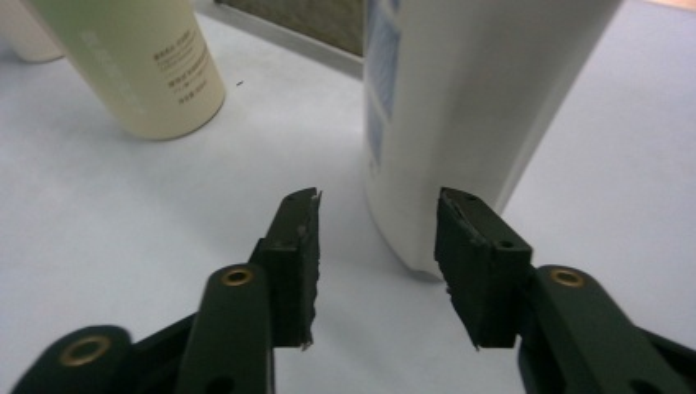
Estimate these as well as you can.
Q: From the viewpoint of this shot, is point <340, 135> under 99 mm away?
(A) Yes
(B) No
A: B
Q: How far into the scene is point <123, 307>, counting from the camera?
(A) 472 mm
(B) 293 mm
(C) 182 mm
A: C
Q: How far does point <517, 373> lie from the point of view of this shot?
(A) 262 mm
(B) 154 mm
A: B
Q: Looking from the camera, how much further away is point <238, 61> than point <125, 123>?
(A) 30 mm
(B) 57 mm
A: B
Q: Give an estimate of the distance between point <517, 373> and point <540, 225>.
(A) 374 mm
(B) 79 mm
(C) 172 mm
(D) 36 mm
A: B
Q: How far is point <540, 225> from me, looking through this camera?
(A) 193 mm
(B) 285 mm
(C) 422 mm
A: A
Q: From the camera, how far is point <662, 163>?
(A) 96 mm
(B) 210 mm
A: B
